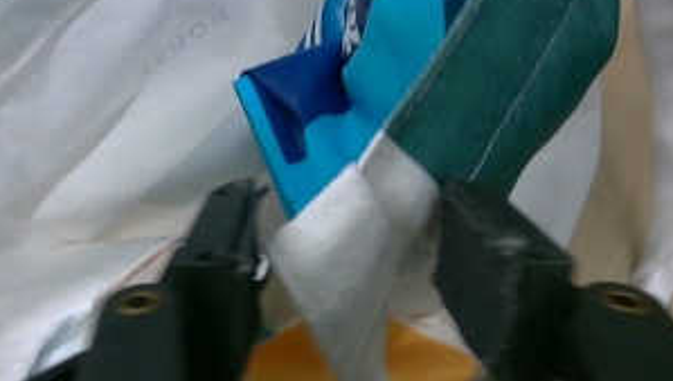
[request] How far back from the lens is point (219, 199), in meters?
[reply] 0.101 meters
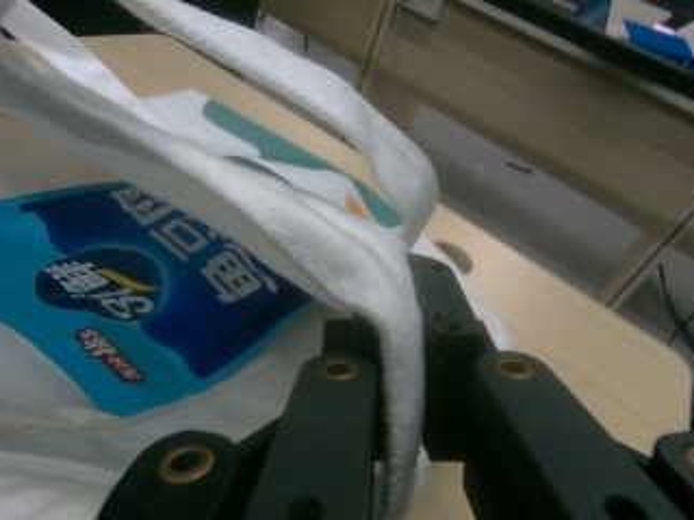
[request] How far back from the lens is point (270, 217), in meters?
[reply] 0.094 meters
